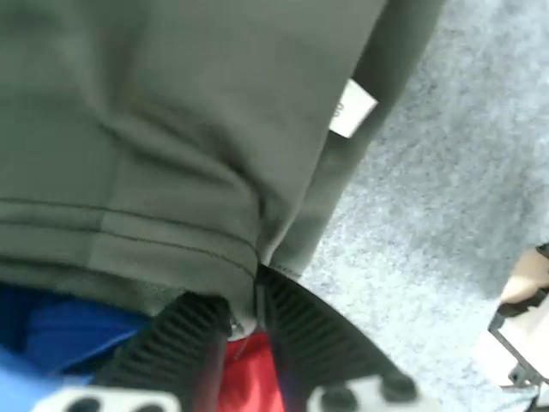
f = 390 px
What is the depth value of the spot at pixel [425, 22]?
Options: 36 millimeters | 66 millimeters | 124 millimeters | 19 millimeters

124 millimeters

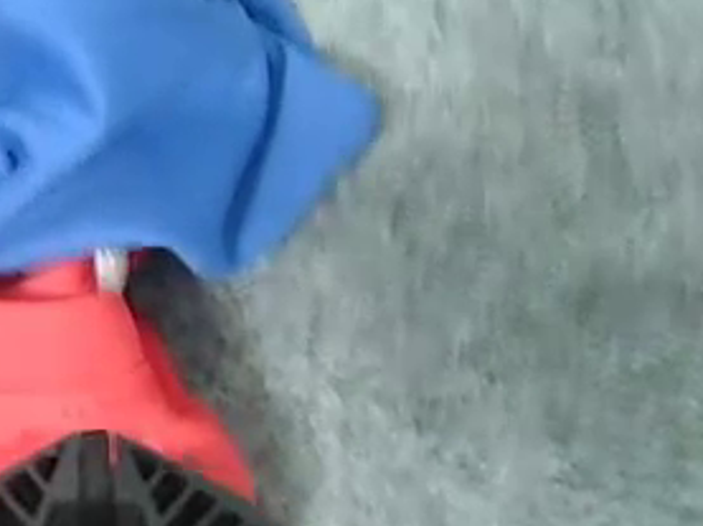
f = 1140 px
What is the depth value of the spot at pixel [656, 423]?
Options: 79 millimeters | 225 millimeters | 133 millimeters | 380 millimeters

225 millimeters

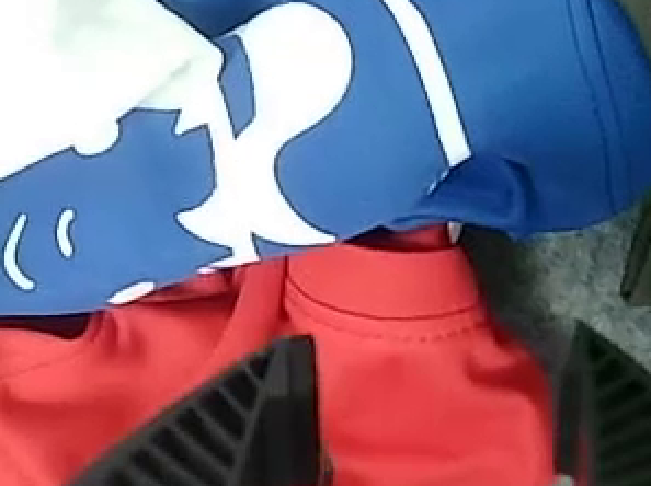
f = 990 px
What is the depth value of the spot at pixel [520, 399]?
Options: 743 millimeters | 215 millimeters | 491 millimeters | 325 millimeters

215 millimeters

